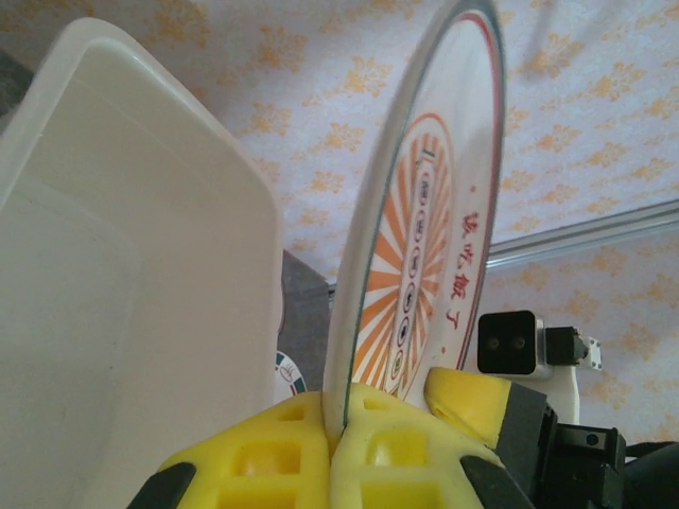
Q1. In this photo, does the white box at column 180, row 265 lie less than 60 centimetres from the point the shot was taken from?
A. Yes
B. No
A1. A

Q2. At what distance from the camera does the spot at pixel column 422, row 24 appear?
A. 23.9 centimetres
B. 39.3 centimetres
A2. B

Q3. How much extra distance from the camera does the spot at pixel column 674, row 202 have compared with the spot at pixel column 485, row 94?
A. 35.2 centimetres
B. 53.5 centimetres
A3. B

